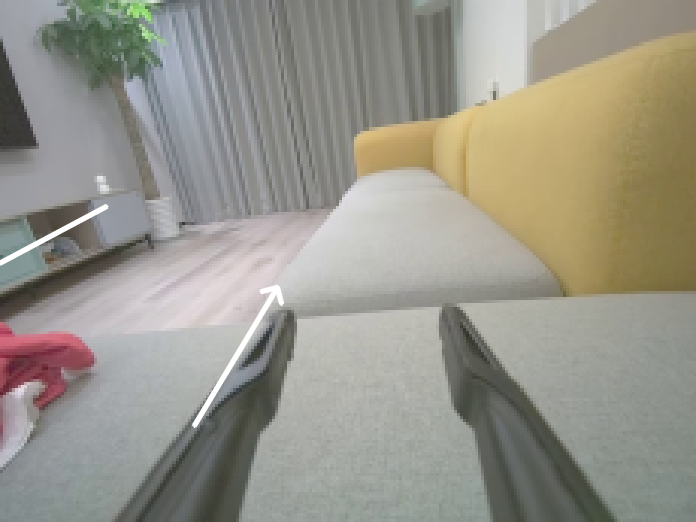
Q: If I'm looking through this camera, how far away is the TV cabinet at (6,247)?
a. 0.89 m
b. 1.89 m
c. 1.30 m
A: b. 1.89 m
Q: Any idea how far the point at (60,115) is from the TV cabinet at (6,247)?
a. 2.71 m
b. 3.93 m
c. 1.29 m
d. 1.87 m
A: c. 1.29 m
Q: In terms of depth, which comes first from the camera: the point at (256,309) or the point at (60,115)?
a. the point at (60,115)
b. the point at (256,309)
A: b. the point at (256,309)
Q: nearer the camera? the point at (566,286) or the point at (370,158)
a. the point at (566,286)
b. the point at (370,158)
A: a. the point at (566,286)
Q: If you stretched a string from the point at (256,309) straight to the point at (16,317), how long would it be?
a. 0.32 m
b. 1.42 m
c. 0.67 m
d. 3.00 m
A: b. 1.42 m
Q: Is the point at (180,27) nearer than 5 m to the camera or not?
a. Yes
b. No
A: a. Yes
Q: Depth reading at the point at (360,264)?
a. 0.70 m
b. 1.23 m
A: a. 0.70 m
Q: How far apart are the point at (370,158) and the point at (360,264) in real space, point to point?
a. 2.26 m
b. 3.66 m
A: a. 2.26 m
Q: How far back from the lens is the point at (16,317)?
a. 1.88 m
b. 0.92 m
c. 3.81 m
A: a. 1.88 m
